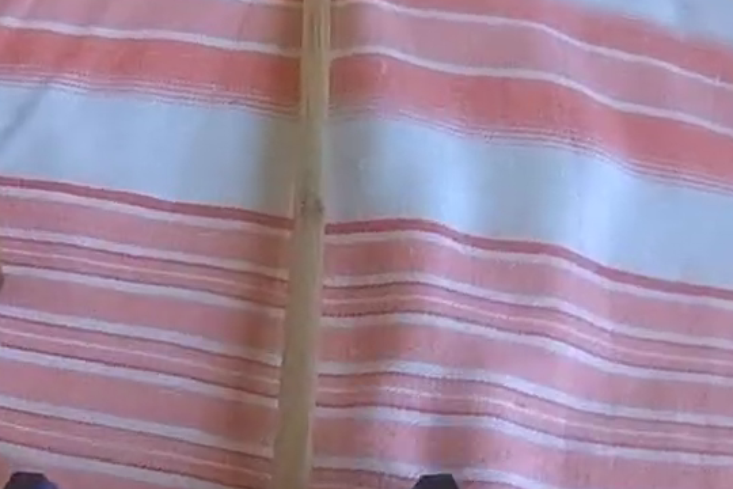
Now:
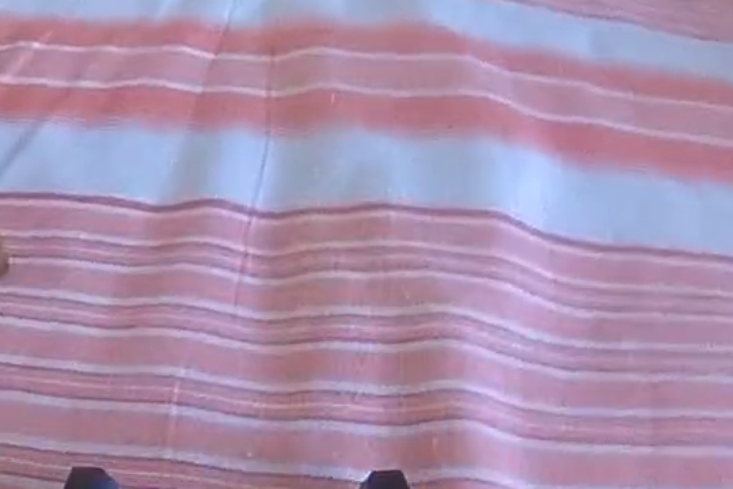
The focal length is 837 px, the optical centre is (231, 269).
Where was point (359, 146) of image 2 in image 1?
[409, 138]
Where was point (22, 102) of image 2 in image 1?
[27, 54]
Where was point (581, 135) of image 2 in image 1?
[660, 133]
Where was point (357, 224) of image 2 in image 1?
[402, 248]
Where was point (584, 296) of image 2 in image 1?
[643, 351]
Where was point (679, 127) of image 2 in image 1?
out of view
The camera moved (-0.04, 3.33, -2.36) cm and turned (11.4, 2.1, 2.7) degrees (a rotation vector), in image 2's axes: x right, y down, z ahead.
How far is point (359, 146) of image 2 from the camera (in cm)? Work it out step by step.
In image 1: (409, 138)
Lens distortion: small
With the camera's turn undone = (409, 138) rotated by (-11.4, -2.1, -2.7) degrees = (373, 299)
Shift in y = 299 - 146 = 153 px
Pixels from centre = 299 - 269 = 30 px
Depth = (focal length × move down - pixels from centre × move ahead) / shift = (837 × 3.33 - 30 × (-2.36)) / 153 = (2787.21 - (-70.8)) / 153 = 2858.01 / 153 = 18.7 cm
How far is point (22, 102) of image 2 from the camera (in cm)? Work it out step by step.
In image 1: (27, 54)
Lens distortion: too large to triangulate
Estimated depth ≈ 20.9 cm
